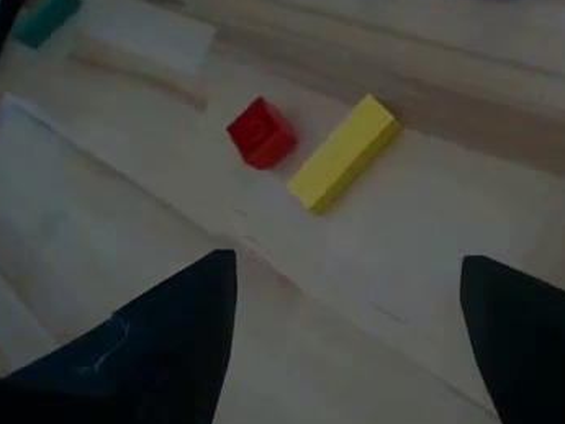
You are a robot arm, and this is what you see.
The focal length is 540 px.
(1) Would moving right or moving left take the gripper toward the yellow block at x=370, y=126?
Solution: right
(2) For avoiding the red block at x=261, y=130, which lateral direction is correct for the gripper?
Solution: right
